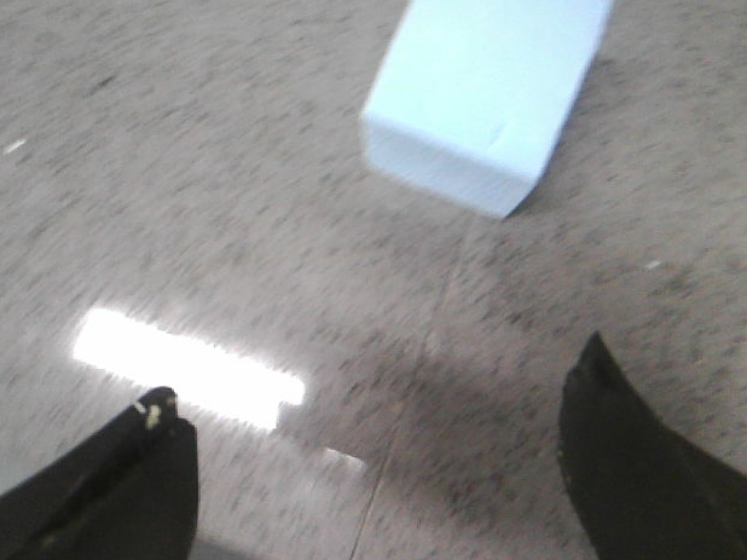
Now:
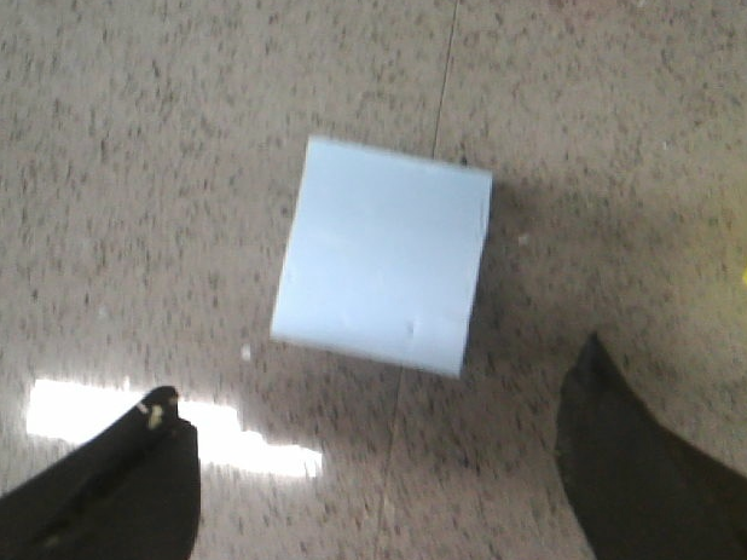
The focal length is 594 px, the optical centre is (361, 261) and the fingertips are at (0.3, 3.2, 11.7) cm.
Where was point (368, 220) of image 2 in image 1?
[475, 25]
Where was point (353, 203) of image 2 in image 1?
[464, 8]
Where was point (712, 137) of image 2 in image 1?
out of view
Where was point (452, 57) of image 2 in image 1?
out of view
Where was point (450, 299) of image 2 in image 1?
[540, 109]
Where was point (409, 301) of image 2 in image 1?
[499, 107]
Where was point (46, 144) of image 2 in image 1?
out of view
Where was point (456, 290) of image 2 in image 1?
[549, 102]
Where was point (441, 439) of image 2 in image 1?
[497, 291]
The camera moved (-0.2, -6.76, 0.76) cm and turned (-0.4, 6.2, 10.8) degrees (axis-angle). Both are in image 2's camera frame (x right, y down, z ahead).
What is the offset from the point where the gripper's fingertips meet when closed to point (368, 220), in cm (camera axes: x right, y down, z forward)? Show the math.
Same point in image 1: (475, 25)
Lens distortion: small
Corrected for the turn = (475, 25) rotated by (0.4, -6.2, -10.8) degrees = (364, 12)
Shift in y = 12 - 220 = -208 px
Pixels from centre = 12 - 261 = -249 px
Depth = (focal length * move down - pixels from centre * move ahead) / shift = (594 * (-6.76) - (-249) * 0.76) / (-208) = (-4015.44 - (-189.24)) / (-208) = -3826.2 / (-208) = 18.4 cm
Right of the camera = (x - centre x) * depth / focal length = (368 - 361) * 18.4 / 594 = 0.2 cm
Down from the camera = (y - centre y) * depth / focal length = (220 - 261) * 18.4 / 594 = -1.3 cm
From the fingertips = (right, down, depth) - fingertips = (0.2, -1.3, 18.4) - (0.3, 3.2, 11.7) = (-0.1, -4.5, 6.7) cm
Between the fingers? no
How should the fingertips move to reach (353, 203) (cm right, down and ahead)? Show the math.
Same point in image 1: (464, 8)
Lens distortion: small
Corrected for the turn = (464, 8) rotated by (0.4, -6.2, -10.8) degrees = (350, -3)
Shift in y = -3 - 203 = -206 px
Pixels from centre = -3 - 261 = -264 px
Depth = (focal length * move down - pixels from centre * move ahead) / shift = (594 * (-6.76) - (-264) * 0.76) / (-206) = (-4015.44 - (-200.64)) / (-206) = -3814.8 / (-206) = 18.5 cm
Right of the camera = (x - centre x) * depth / focal length = (353 - 361) * 18.5 / 594 = -0.2 cm
Down from the camera = (y - centre y) * depth / focal length = (203 - 261) * 18.5 / 594 = -1.8 cm
From the fingertips = (right, down, depth) - fingertips = (-0.2, -1.8, 18.5) - (0.3, 3.2, 11.7) = (-0.5, -5.0, 6.8) cm
Between the fingers? no
